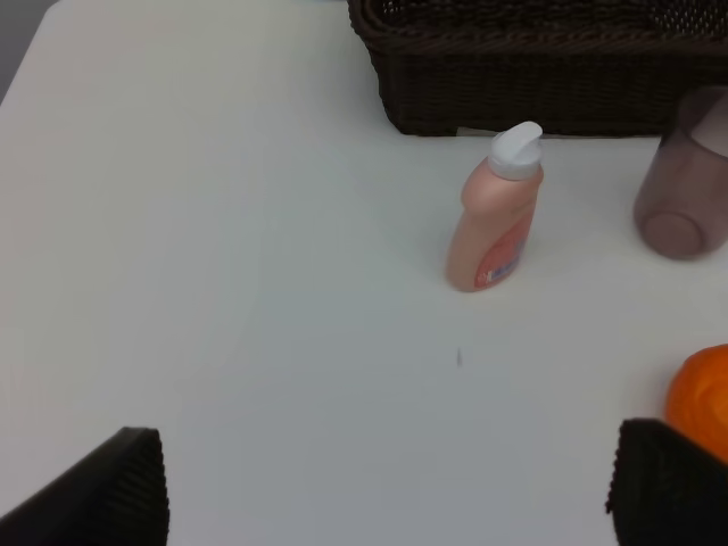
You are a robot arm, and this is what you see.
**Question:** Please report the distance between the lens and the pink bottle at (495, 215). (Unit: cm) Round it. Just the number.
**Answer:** 41

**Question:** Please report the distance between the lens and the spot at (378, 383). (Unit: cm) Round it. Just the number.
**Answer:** 42

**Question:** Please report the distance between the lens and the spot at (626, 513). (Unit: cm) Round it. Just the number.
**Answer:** 11

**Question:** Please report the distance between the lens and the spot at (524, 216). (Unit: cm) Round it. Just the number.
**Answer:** 42

